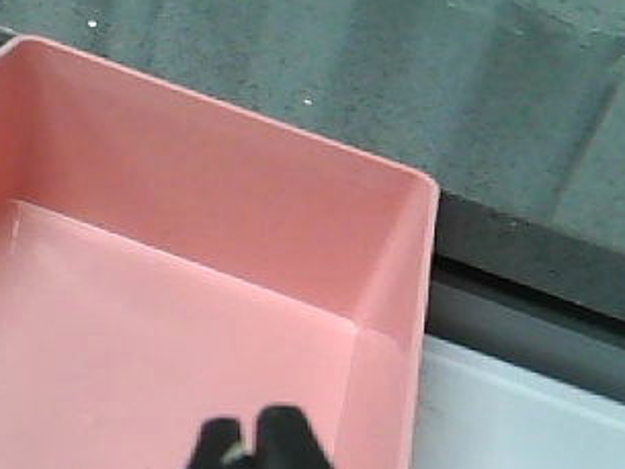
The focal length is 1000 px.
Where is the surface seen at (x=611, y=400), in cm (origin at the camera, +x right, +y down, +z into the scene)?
(17.1, 9.5, 58.9)

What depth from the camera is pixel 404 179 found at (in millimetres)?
524

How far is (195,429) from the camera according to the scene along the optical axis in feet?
1.50

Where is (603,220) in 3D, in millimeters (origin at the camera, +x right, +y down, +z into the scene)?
(161, -8, 568)

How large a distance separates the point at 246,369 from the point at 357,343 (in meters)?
0.07

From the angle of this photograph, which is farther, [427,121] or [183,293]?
[427,121]

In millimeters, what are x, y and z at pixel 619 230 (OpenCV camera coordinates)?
(169, -2, 564)

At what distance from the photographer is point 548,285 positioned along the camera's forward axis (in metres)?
0.56

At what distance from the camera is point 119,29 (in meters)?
0.60

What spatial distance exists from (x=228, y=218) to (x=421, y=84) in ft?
0.63

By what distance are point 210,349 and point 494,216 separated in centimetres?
16.8

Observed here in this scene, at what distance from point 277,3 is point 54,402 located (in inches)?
15.24

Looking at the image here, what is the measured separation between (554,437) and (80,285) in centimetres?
26.4

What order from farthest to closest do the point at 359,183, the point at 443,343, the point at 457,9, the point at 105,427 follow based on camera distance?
the point at 457,9
the point at 443,343
the point at 359,183
the point at 105,427

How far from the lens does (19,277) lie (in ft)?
1.67

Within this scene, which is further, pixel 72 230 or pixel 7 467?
pixel 72 230

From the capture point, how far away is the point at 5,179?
1.794ft

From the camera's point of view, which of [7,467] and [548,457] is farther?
[548,457]

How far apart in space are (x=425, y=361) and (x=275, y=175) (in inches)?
5.39

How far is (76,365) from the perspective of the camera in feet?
1.54

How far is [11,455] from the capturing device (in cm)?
41.2

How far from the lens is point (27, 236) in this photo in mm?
542

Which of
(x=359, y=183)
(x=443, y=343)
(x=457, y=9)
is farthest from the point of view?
(x=457, y=9)
